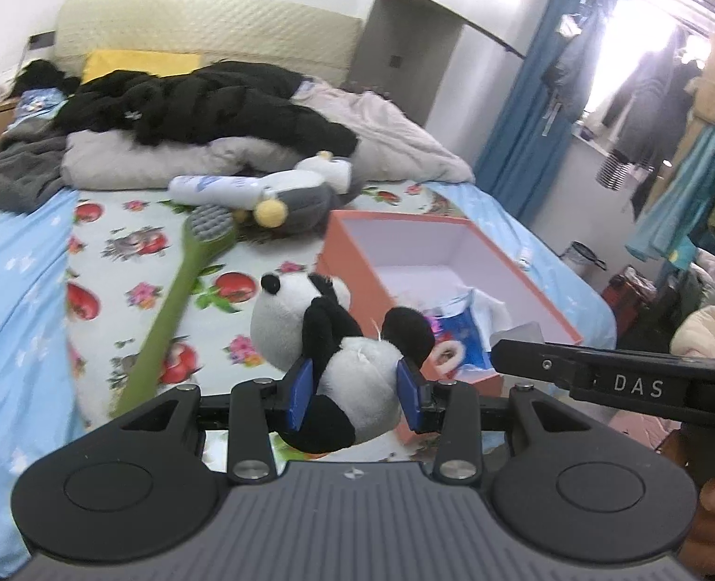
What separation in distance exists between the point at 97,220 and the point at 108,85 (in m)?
0.547

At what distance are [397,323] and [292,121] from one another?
0.719 metres

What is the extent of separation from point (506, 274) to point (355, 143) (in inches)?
19.71

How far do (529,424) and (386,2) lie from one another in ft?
8.116

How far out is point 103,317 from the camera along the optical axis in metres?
0.385

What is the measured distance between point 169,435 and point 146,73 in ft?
3.557

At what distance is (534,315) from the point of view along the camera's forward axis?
55.1 centimetres

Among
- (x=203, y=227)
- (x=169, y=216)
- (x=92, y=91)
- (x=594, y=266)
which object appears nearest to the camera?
(x=203, y=227)

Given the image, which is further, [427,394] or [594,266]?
[594,266]

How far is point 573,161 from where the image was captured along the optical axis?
82.26 inches

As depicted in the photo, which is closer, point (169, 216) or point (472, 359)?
point (472, 359)

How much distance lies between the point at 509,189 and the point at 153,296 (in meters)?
2.566

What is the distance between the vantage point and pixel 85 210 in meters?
0.515

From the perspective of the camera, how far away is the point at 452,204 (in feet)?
2.758

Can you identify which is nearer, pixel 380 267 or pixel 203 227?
pixel 203 227

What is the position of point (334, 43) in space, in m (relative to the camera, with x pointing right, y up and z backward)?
(-0.143, 1.519, -1.771)

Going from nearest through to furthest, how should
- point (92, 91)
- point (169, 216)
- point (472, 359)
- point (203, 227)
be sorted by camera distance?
point (472, 359)
point (203, 227)
point (169, 216)
point (92, 91)

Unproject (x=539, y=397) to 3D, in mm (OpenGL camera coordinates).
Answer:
(52, -31, -88)

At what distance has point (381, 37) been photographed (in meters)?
1.885

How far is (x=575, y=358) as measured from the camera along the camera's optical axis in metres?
0.124

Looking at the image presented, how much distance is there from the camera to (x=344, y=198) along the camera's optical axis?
719 mm

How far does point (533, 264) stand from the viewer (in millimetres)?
892

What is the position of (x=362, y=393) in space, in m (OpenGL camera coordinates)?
(0.002, -0.040, -0.133)
